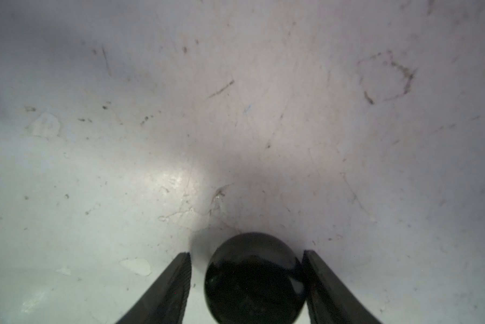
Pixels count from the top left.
With respect to the fingers, the dark stain located at (218, 92) is located on the left.
Looking through the wrist camera, the vertical separation between the gripper's forward line and the dark stain located at (218, 92) is 0.08 meters up.
